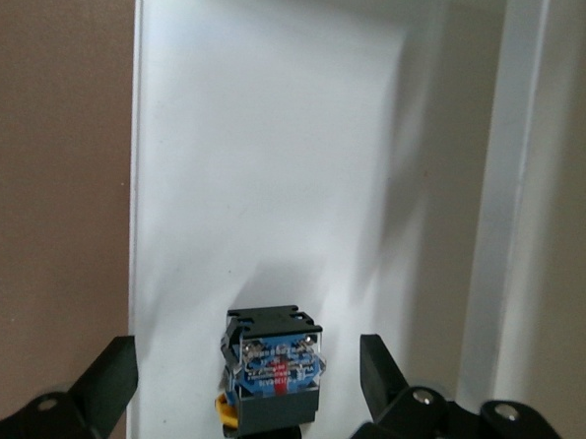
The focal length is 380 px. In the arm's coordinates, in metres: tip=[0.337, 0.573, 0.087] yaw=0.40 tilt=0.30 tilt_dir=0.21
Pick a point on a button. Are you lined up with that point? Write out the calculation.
Button: pixel (271, 372)
Going straight down, the gripper lands at: (248, 342)
Gap right in the picture ≈ 0.004 m
Gap up in the picture ≈ -0.002 m
Picture right, in the arm's axes = (cos(yaw), sin(yaw)) = (cos(0.40), sin(0.40)) = (0.921, 0.389)
Picture up, in the arm's axes = (-sin(yaw), cos(yaw)) = (-0.389, 0.921)
Move = gap right × picture right + gap up × picture up = 0.004 × (0.921, 0.389) + (-0.002) × (-0.389, 0.921) = (0.004, 0.000) m
Target = tip + move = (0.337, 0.573) + (0.004, 0.000) = (0.341, 0.573) m
Distance to move = √(0.004² + 0.000²) = 0.004 m
Lined up (within 0.02 m)? 0.004 < 0.02, so yes
